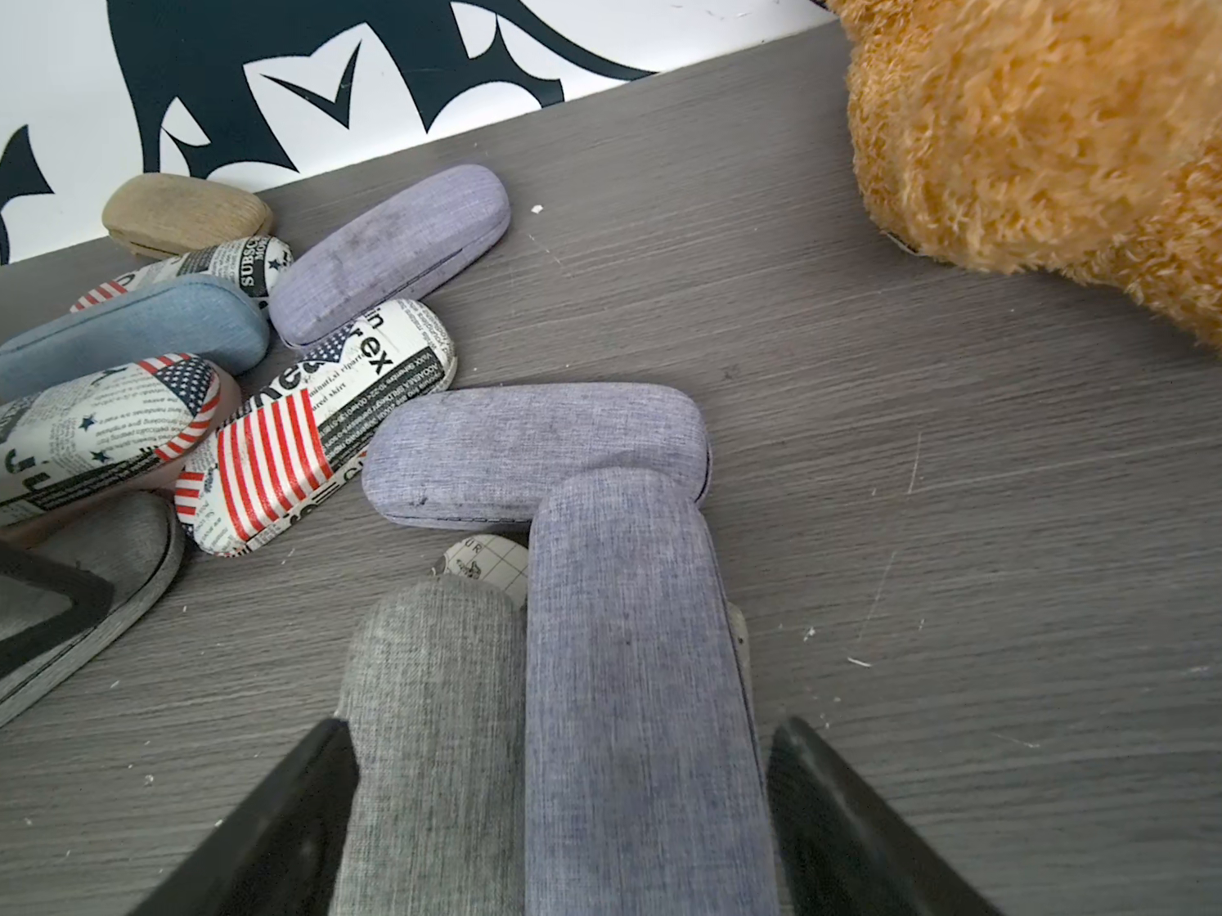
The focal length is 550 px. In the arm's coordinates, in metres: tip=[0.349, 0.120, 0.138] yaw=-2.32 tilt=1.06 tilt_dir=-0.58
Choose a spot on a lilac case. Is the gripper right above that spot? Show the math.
Lilac case: pixel (629, 657)
Going straight down, the gripper lands at: (632, 766)
Error right in the image ≈ 0.000 m
Error up in the image ≈ 0.025 m
Image right, in the arm's axes = (cos(yaw), sin(yaw)) = (cos(-2.32), sin(-2.32)) = (-0.681, -0.732)
Image up, in the arm's axes = (-sin(yaw), cos(yaw)) = (0.732, -0.681)
Move = error right * image right + error up * image up = 0.000 * (-0.681, -0.732) + 0.025 * (0.732, -0.681) = (0.018, -0.017) m
Goal = tip + move = (0.349, 0.120) + (0.018, -0.017) = (0.367, 0.103) m
Length of the move = sqrt(0.018^2 + (-0.017)^2) = 0.025 m
Lined up (within 0.02 m)? 0.025 >= 0.02, so no
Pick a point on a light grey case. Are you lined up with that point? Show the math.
Light grey case: pixel (434, 742)
Going straight down, the gripper lands at: (632, 766)
Error right in the image ≈ -0.055 m
Error up in the image ≈ 0.005 m
Image right, in the arm's axes = (cos(yaw), sin(yaw)) = (cos(-2.32), sin(-2.32)) = (-0.681, -0.732)
Image up, in the arm's axes = (-sin(yaw), cos(yaw)) = (0.732, -0.681)
Move = error right * image right + error up * image up = -0.055 * (-0.681, -0.732) + 0.005 * (0.732, -0.681) = (0.041, 0.037) m
Goal = tip + move = (0.349, 0.120) + (0.041, 0.037) = (0.390, 0.157) m
Length of the move = sqrt(0.041^2 + 0.037^2) = 0.055 m
Lined up (within 0.02 m)? 0.055 >= 0.02, so no
